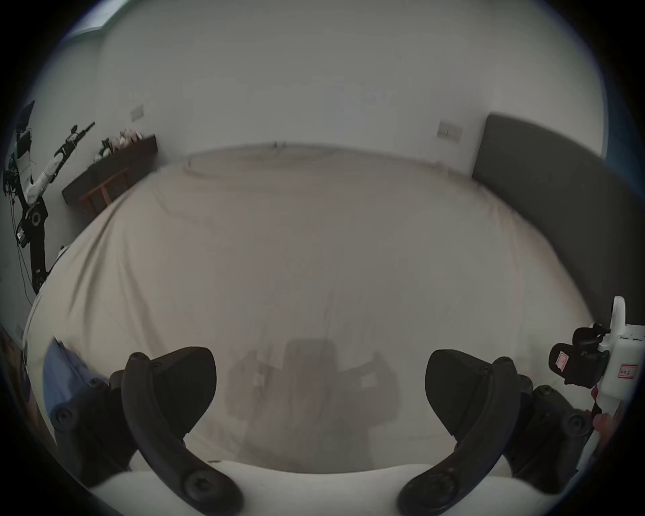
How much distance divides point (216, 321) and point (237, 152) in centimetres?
95.0

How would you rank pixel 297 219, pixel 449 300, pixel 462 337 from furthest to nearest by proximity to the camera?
pixel 297 219 > pixel 449 300 > pixel 462 337

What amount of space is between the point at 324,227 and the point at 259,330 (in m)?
0.22

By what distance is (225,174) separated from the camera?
1.899 feet

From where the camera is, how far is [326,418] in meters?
0.13

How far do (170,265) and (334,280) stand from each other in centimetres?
27.6

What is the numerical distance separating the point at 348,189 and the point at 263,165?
360mm

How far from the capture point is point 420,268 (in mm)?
281

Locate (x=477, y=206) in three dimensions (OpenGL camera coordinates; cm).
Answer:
(55.2, 18.8, -52.2)

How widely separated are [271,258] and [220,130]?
1136 millimetres

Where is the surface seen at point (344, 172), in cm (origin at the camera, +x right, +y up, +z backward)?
(7.4, 29.5, -60.5)

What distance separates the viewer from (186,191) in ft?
1.58

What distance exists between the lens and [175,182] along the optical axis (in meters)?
0.56

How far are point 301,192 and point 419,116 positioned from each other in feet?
3.07

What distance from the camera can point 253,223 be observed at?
0.35 metres

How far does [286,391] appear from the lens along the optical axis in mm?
149

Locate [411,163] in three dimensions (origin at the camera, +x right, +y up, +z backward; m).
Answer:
(0.452, 0.488, -0.837)

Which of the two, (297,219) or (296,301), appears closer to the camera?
(296,301)

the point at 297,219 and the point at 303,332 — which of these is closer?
the point at 303,332

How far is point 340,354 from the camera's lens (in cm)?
18.1

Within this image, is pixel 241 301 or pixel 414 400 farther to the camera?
pixel 241 301

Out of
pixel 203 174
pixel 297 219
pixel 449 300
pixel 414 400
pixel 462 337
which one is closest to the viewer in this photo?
pixel 414 400

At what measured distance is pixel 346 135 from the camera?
92.2cm
